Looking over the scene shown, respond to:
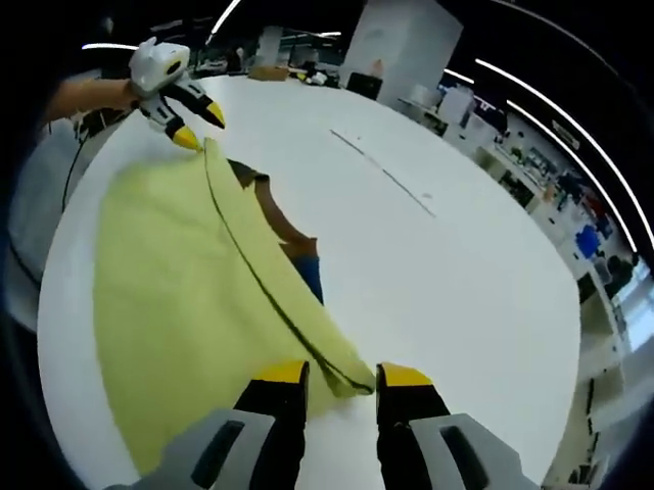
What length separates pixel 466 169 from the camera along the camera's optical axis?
53.6cm

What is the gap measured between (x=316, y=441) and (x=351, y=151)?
1.333 feet

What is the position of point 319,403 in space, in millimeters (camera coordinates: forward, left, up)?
(120, 12, -93)

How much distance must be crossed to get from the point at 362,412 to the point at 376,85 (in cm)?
292.5

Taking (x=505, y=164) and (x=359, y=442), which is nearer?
(x=359, y=442)

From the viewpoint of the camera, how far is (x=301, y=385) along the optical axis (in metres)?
0.08

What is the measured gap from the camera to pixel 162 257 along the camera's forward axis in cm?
13.4

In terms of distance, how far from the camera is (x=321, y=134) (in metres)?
0.39

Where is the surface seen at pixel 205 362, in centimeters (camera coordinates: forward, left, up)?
(10.5, 8.1, -6.3)

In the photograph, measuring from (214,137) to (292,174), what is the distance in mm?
199

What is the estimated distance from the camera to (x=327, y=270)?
0.19 m

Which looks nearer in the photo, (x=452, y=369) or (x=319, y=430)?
(x=319, y=430)

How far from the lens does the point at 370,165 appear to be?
338 millimetres

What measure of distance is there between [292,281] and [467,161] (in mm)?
785

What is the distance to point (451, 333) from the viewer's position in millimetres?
179

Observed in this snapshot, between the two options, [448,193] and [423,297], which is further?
[448,193]

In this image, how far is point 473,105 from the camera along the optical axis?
147.1 cm

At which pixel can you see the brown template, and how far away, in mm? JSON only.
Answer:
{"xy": [282, 219], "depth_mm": 203}
